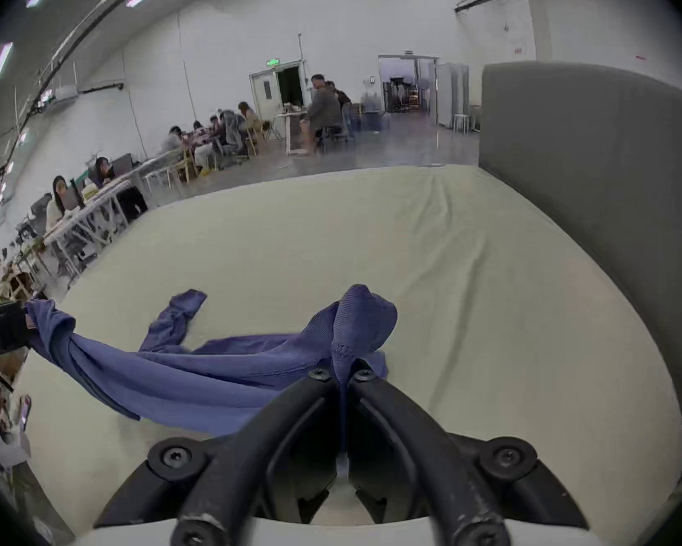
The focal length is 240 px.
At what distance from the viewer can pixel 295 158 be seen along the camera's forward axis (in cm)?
367.0

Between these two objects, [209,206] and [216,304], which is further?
[209,206]

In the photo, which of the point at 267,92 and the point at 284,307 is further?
the point at 267,92

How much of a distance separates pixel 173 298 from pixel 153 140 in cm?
870.1

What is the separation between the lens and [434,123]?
18.533 ft

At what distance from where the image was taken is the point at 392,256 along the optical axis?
0.509 m

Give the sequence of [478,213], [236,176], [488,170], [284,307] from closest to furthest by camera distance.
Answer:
1. [284,307]
2. [478,213]
3. [488,170]
4. [236,176]

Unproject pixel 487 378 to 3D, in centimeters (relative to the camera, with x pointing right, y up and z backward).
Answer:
(20.8, -15.4, -27.3)

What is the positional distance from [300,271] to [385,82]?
705.8 cm

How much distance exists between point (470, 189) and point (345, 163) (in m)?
2.657

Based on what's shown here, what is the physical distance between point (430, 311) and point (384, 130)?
5.946 meters

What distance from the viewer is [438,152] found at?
329.4 cm

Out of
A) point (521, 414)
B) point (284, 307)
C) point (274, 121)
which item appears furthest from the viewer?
point (274, 121)

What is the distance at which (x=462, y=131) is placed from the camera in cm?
478.0

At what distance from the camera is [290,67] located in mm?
4553

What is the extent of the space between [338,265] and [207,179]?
14.176 ft

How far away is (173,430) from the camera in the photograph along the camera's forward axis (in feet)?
0.571

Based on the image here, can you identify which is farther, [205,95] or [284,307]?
[205,95]

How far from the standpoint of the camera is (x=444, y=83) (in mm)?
4379

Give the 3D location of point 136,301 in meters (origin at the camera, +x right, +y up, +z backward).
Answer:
(-0.570, -0.091, -0.492)

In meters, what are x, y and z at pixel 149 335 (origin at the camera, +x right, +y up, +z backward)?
(-0.416, -0.143, -0.390)

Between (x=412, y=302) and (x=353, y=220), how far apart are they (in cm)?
33.2

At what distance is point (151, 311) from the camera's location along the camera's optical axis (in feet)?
1.515
